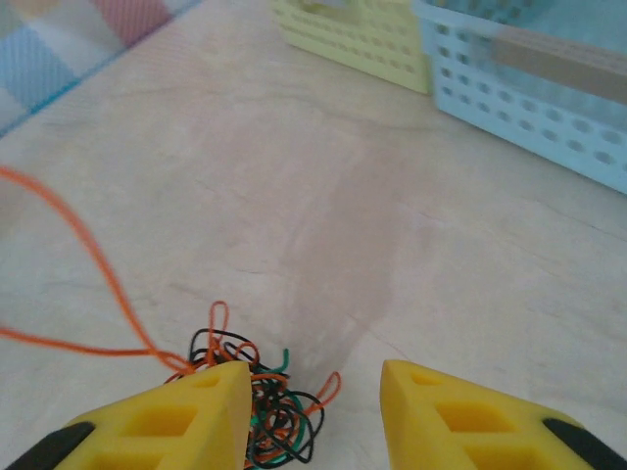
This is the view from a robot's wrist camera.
**I need to point straight at the blue basket near [575, 127]. How much left/right, how much up/down? (in mm) Answer in a sentence.**
Shift it 137 mm to the right and 36 mm up.

**What's the sideways correction so the jaws line up with the light green basket near [370, 36]? (in mm) Answer in a sentence.**
It comes to 44 mm to the right.

**How far in the gripper's pointing direction does the blue basket near [575, 127] lie beyond the fingertips? (in mm) Tell me briefly.**
Looks like 136 mm.

**How far above or below the gripper's pointing line does the light green basket near [370, 36] sit in the in-hand camera? (in mm) Answer in a sentence.**
Offset is 80 mm up.

**After a 140 mm push forward along its pointing axis, is the end effector still shy of the light green basket near [370, 36]?**
yep

